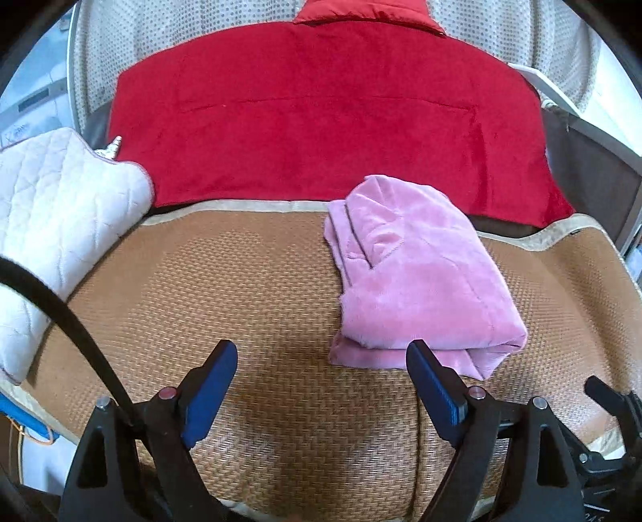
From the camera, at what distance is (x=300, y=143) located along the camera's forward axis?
443mm

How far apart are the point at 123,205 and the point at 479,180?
2.442ft

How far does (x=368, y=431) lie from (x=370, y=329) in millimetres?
85

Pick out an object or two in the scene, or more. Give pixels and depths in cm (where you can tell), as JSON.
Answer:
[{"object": "white quilted cushion", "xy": [52, 209]}, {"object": "pink corduroy garment", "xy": [417, 281]}, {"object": "black cable", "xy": [60, 313]}, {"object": "large red cloth", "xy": [321, 132], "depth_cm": 43.1}, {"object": "woven tan mat", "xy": [241, 281]}]

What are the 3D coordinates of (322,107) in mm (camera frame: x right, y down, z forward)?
(1, -322, 407)

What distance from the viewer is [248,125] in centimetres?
42.5

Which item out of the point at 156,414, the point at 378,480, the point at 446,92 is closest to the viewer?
the point at 156,414

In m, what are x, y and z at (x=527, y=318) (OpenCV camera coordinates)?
(0.289, 0.065, 0.252)

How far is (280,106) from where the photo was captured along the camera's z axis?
1.331ft

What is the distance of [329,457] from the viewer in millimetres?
148

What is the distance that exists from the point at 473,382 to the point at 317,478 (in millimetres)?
159

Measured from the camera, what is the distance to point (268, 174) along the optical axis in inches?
18.50

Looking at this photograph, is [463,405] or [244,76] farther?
[244,76]

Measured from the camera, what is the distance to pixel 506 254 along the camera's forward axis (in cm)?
37.2

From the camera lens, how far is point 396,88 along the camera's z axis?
0.380m

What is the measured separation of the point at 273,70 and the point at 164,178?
335 mm

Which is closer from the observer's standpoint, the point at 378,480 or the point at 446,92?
the point at 378,480

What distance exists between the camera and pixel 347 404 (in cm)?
18.1
